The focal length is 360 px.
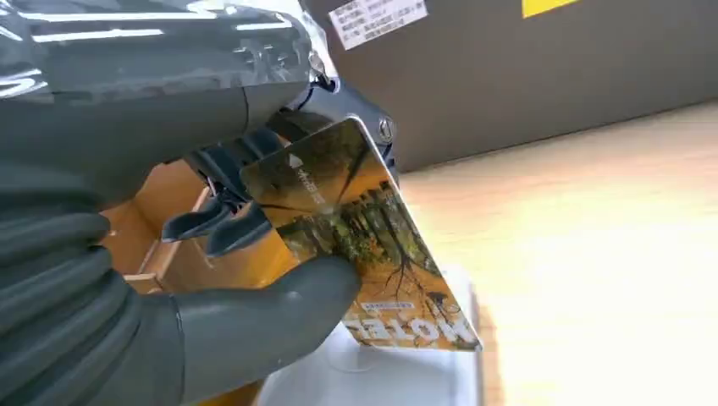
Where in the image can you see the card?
(364, 244)

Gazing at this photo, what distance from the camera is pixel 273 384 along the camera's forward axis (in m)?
0.15

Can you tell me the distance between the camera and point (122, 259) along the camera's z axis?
0.23 metres

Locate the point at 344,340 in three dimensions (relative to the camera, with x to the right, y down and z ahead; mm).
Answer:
(-9, 60, 161)

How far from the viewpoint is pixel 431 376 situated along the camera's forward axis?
0.440 ft

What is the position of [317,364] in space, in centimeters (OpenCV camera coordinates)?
(-2.0, 6.8, 15.5)

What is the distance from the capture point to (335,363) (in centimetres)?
15.3

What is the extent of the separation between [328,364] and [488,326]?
8.1cm

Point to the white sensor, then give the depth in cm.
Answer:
(381,381), 13.9 cm

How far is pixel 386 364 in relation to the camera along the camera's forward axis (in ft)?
0.47

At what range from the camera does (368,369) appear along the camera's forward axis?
0.14m

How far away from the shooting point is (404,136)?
0.31 meters

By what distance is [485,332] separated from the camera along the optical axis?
0.580 feet
